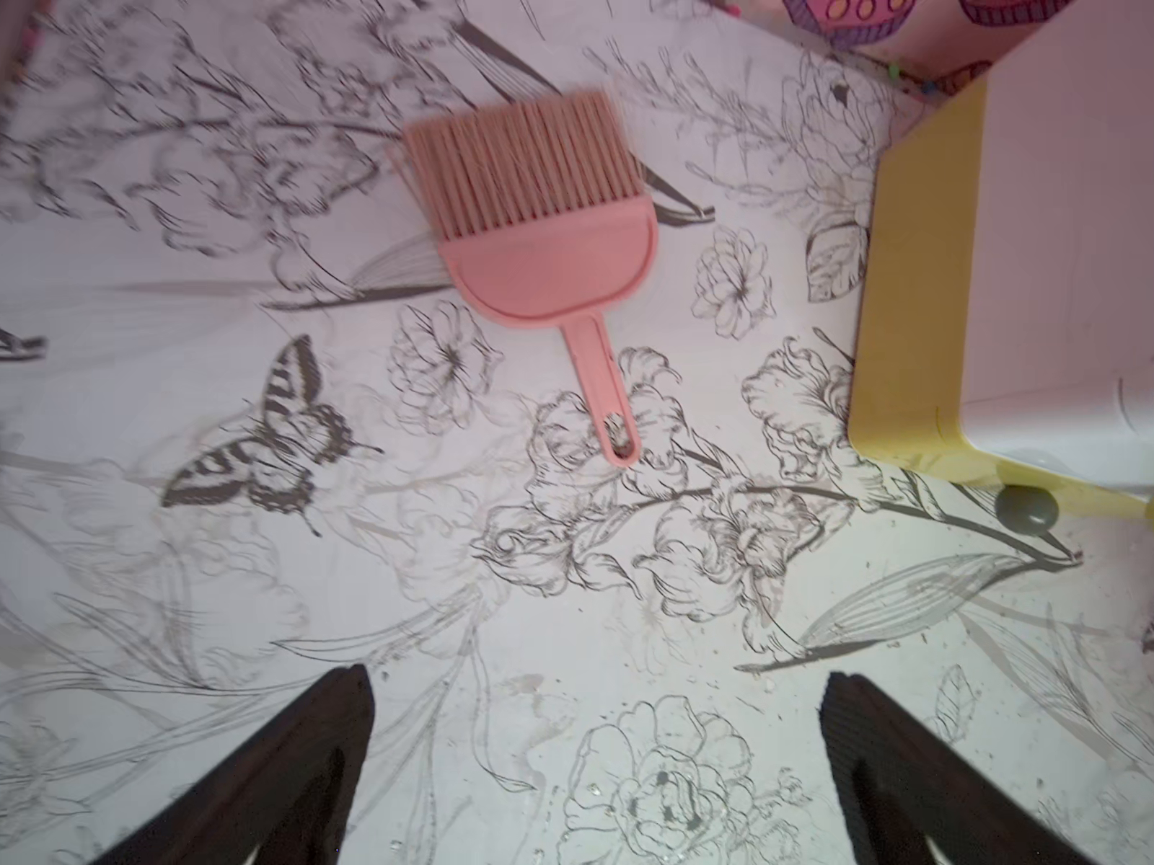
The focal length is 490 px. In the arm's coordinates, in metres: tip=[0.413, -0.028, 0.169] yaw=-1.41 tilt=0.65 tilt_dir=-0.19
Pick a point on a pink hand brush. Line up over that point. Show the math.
Pink hand brush: pixel (552, 254)
Spot straight below the gripper: (520, 574)
Gap right in the picture ≈ 0.012 m
Gap up in the picture ≈ 0.159 m
Picture right, in the arm's axes = (cos(yaw), sin(yaw)) = (cos(-1.41), sin(-1.41)) = (0.160, -0.987)
Picture up, in the arm's axes = (-sin(yaw), cos(yaw)) = (0.987, 0.160)
Move = gap right * picture right + gap up * picture up = 0.012 * (0.160, -0.987) + 0.159 * (0.987, 0.160) = (0.159, 0.014) m
Target = tip + move = (0.413, -0.028) + (0.159, 0.014) = (0.572, -0.014) m
Length of the move = sqrt(0.159^2 + 0.014^2) = 0.160 m
Lined up before moving (within 0.02 m)? 0.160 >= 0.02, so no
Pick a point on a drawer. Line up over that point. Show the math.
Drawer: pixel (1038, 261)
Spot straight below the gripper: (520, 574)
Gap right in the picture ≈ 0.212 m
Gap up in the picture ≈ 0.134 m
Picture right, in the arm's axes = (cos(yaw), sin(yaw)) = (cos(-1.41), sin(-1.41)) = (0.160, -0.987)
Picture up, in the arm's axes = (-sin(yaw), cos(yaw)) = (0.987, 0.160)
Move = gap right * picture right + gap up * picture up = 0.212 * (0.160, -0.987) + 0.134 * (0.987, 0.160) = (0.166, -0.188) m
Target = tip + move = (0.413, -0.028) + (0.166, -0.188) = (0.579, -0.216) m
Length of the move = sqrt(0.166^2 + (-0.188)^2) = 0.251 m
Lined up before moving (within 0.02 m)? 0.251 >= 0.02, so no
